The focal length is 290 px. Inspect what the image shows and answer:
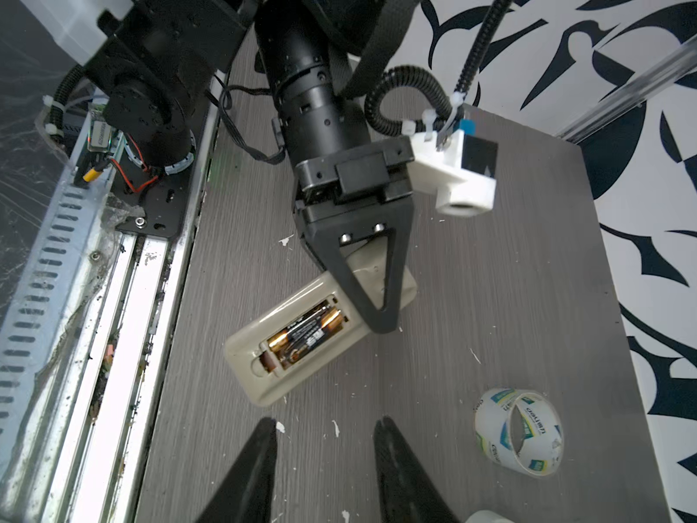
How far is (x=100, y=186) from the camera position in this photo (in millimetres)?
287

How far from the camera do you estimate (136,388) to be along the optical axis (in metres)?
0.259

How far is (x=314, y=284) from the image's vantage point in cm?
19.0

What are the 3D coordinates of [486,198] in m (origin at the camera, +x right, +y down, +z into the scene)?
(0.095, -0.041, 0.211)

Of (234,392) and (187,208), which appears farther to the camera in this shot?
(187,208)

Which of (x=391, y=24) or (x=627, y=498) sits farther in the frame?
(x=627, y=498)

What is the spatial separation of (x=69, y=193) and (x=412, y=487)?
0.382 meters

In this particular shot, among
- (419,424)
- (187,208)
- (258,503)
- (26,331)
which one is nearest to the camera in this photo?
(258,503)

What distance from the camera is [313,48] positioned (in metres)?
0.172

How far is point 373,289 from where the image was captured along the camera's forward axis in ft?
0.636

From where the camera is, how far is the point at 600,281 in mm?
567

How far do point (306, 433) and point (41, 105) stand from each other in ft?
1.411

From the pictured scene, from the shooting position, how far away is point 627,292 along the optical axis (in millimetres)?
583

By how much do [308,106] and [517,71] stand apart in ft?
1.980

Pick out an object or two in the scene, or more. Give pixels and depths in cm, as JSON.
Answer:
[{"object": "remote control", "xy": [245, 358], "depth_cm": 17.5}]

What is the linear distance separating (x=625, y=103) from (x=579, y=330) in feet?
1.480

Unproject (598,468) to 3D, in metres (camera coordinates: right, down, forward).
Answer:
(0.351, 0.274, 0.438)

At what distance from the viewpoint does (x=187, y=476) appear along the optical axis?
0.831ft
